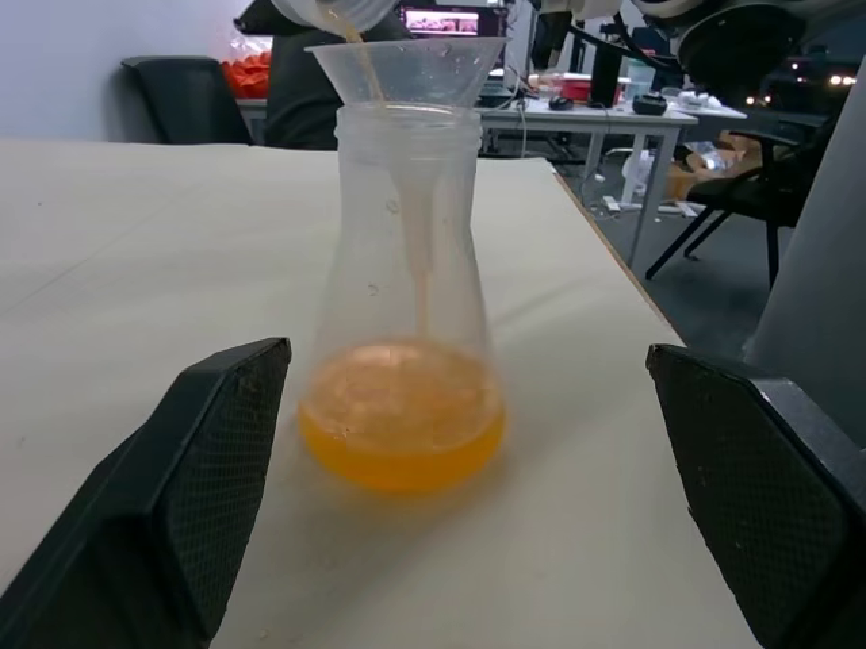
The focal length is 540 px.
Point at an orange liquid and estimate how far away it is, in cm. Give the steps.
Location: (443, 429)
Edge pixels: (298, 415), (504, 415)
Apparent size = 504 - 298 = 206 px
Physical size ~ 8.5 cm
Distance from the camera = focal length * physical size / apparent size = 540 * 8.5 / 206 = 22.3 cm
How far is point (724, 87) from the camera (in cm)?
33.2
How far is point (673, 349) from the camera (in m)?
0.097
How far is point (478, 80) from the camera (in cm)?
15.6
